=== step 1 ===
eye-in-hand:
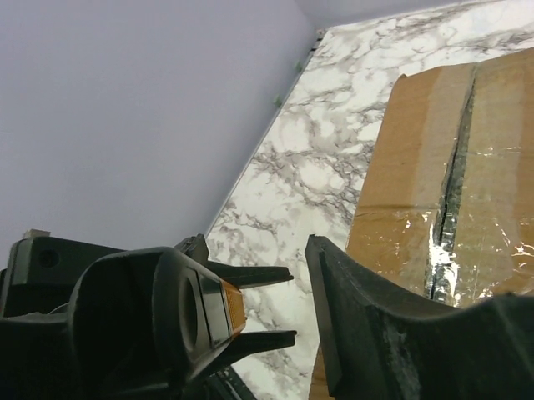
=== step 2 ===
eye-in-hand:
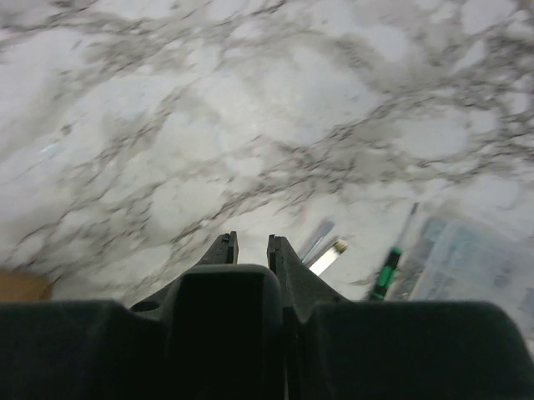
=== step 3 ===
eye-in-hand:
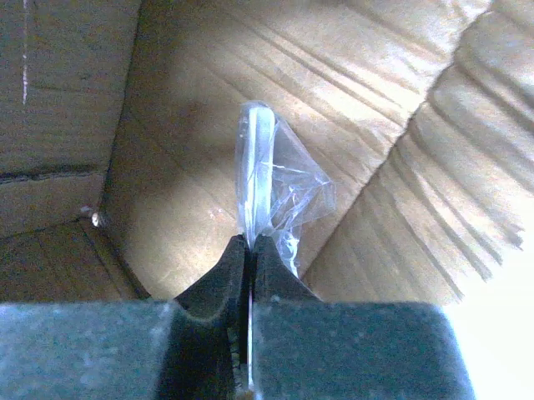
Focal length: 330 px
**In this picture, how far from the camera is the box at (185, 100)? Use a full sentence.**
By my estimate, the box at (185, 100) is 242 mm from the camera.

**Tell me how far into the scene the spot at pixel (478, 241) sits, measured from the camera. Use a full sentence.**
Looking through the camera, the spot at pixel (478, 241) is about 162 mm away.

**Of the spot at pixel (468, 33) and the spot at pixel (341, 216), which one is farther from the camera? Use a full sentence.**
In terms of distance to the camera, between the spot at pixel (341, 216) and the spot at pixel (468, 33) the larger belongs to the spot at pixel (341, 216).

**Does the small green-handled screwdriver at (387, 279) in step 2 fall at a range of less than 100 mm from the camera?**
no

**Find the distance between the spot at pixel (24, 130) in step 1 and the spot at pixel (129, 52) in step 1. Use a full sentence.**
The 3D distance between the spot at pixel (24, 130) in step 1 and the spot at pixel (129, 52) in step 1 comes to 223 mm.

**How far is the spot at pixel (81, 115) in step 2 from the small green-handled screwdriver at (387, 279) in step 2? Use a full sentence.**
The distance separating the spot at pixel (81, 115) in step 2 and the small green-handled screwdriver at (387, 279) in step 2 is roughly 311 mm.

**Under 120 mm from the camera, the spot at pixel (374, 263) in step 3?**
no

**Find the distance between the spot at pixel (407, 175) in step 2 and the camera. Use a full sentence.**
The spot at pixel (407, 175) in step 2 has a depth from the camera of 319 mm.

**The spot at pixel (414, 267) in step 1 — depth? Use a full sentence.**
The spot at pixel (414, 267) in step 1 sits 206 mm from the camera.

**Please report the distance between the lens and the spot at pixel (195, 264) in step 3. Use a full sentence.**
In camera coordinates, the spot at pixel (195, 264) in step 3 has a depth of 262 mm.

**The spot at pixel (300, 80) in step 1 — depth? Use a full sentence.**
By my estimate, the spot at pixel (300, 80) in step 1 is 747 mm from the camera.

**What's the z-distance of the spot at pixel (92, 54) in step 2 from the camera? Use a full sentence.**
Seen from the camera, the spot at pixel (92, 54) in step 2 lies at a depth of 254 mm.

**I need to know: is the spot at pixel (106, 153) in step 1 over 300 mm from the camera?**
yes

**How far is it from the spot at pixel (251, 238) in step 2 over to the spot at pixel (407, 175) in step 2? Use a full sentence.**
In the real scene, the spot at pixel (251, 238) in step 2 and the spot at pixel (407, 175) in step 2 are separated by 164 mm, point to point.

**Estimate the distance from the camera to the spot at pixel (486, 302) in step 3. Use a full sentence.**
Measured from the camera, the spot at pixel (486, 302) in step 3 is 165 mm away.

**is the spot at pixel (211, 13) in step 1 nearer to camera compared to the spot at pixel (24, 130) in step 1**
no

